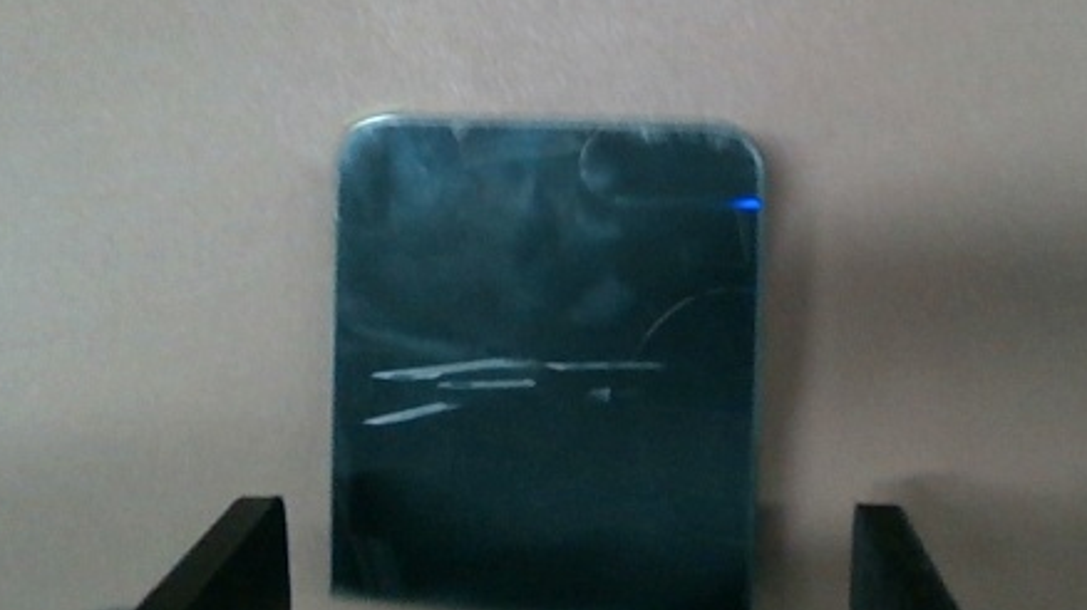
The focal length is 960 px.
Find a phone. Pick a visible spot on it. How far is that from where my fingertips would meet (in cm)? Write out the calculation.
Where the fingertips would meet: pixel (578, 526), depth ≈ 16.4 cm
Phone: pixel (544, 378), depth ≈ 16.4 cm
Ahead = object depth − fingertip depth = 16.4 − 16.4 = 0.0 cm
Right of the fingertips ≈ -0.6 cm
Down from the fingertips ≈ -2.5 cm
Straight-line distance = √(ahead² + right² + down²) = √(0.0² + (-0.6)² + (-2.5)²) = 2.6 cm
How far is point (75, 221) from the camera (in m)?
0.189
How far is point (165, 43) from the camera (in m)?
0.187
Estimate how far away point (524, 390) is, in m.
0.164
